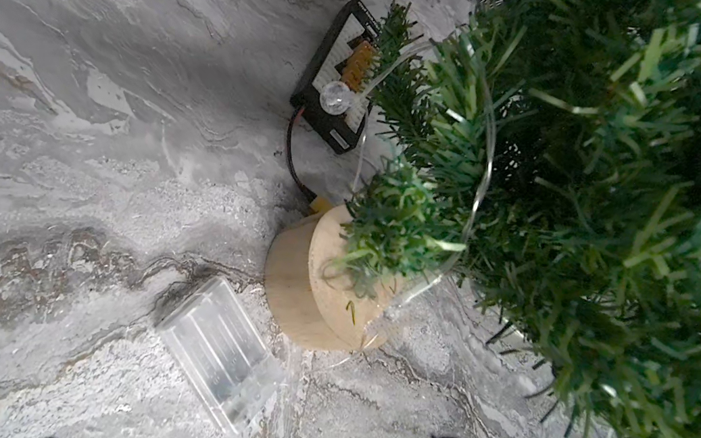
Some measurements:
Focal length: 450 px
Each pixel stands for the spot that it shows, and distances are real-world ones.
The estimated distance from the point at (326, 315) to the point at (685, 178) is 18.8 cm.
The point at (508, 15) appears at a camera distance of 19.5 cm.
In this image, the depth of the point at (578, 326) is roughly 16.5 cm.
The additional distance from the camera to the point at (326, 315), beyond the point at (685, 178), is 13.4 cm.
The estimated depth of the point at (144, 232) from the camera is 26.4 cm.
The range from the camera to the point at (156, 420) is 24.5 cm.
